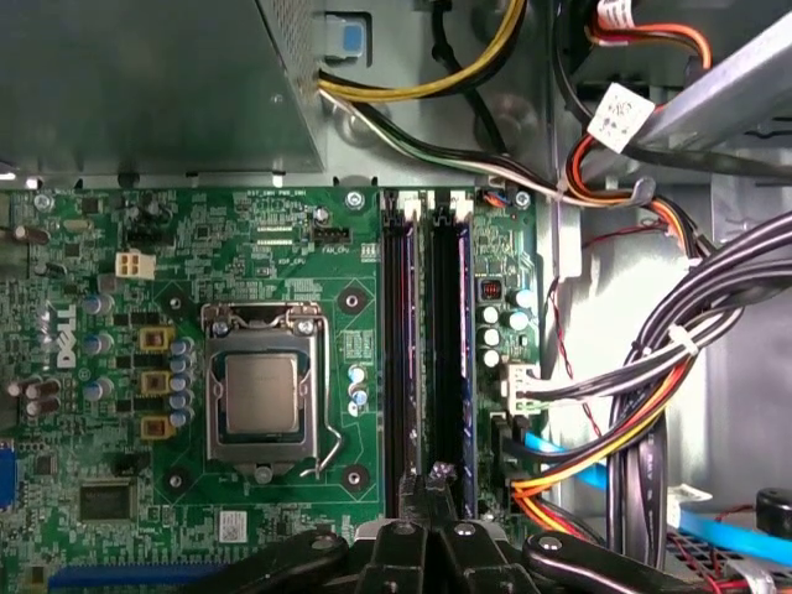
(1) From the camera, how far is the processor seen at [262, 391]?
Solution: 8.0 in.
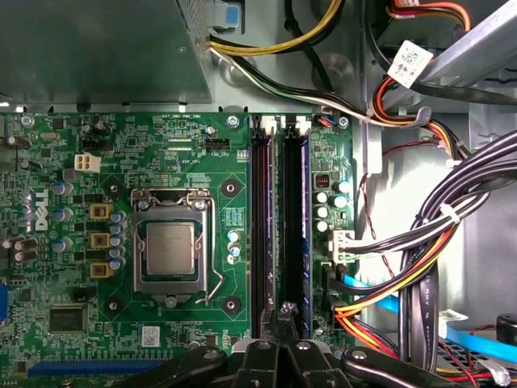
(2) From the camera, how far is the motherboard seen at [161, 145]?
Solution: 8.2 in.
